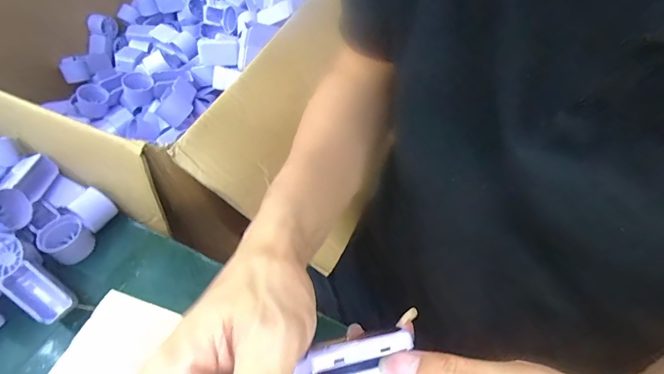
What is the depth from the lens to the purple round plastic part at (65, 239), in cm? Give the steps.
Edge pixels: (50, 221), (84, 259)
Actual span parallel to the image plane ≈ 5.2 cm
Span in the image = √((84 − 50)² + (259 − 221)²) = 51 px
Focal length ≈ 370 px
Depth = focal length × actual span ÷ span in the image = 370 × 5.2 ÷ 51 = 37.7 cm
